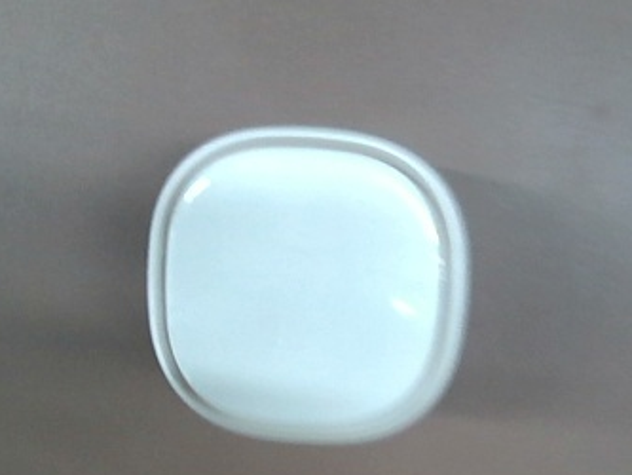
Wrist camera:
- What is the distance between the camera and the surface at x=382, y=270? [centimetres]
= 29.6
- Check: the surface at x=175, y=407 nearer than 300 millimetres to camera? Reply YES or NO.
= NO.
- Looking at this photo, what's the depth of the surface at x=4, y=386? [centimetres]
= 46.4
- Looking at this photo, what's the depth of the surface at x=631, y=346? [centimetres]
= 41.4
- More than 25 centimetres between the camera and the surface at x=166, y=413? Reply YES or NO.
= YES.
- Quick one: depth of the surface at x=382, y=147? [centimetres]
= 29.8
